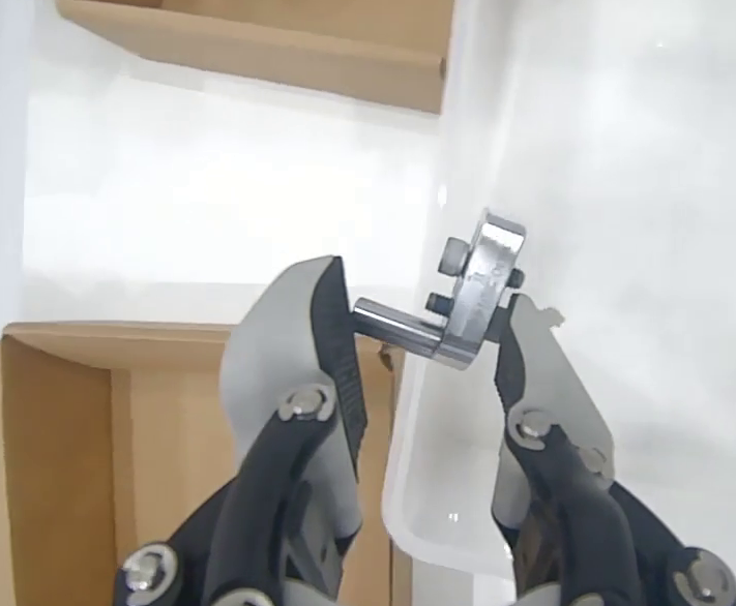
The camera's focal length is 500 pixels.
- Please tell me the depth of point <693, 101> as seen from the camera.
- From the viewpoint of this photo, point <693, 101> is 23.8 cm away.
- How far away does point <287, 153> sit from the point where this was shot?
- From the lens, point <287, 153> is about 29.4 cm away.
- Judge whether point <300, 301> lies more than 8 cm away from the camera. True or false?
- true
- Please verify whether the lens is less than 30 cm from point <332, 270>. True or false?
- true
- Which is the more distant of point <583, 269> and point <429, 491>?
- Between point <583, 269> and point <429, 491>, the object deeper in the scene is point <583, 269>.
- What distance separates point <509, 52> from the camera?
- The distance from the camera to point <509, 52> is 26.0 cm.
- Measure how far point <509, 52> and point <300, 301> are from each other.
- A string stretched from point <509, 52> to point <300, 301> would measure 21.8 cm.
- What distance separates point <583, 269> from point <429, 491>?
- The 3D distance between point <583, 269> and point <429, 491> comes to 13.8 cm.
